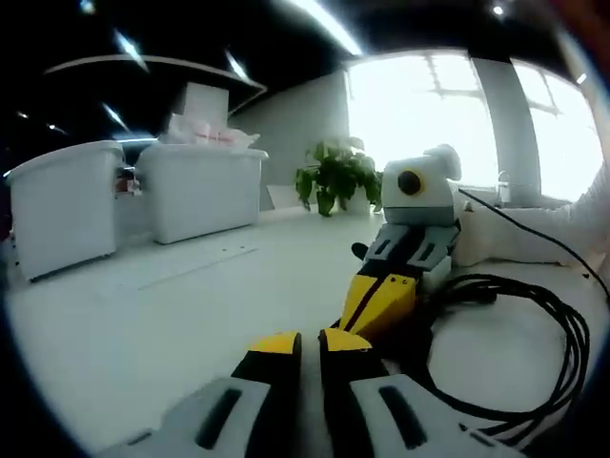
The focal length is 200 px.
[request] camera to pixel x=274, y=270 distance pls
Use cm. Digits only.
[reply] 25.3
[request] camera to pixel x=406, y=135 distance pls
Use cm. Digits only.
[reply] 189.8
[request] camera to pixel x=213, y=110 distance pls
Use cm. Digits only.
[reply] 231.3
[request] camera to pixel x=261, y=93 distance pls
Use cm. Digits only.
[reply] 283.5
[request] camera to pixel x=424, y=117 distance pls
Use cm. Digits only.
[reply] 172.2
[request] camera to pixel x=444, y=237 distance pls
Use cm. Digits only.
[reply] 14.9
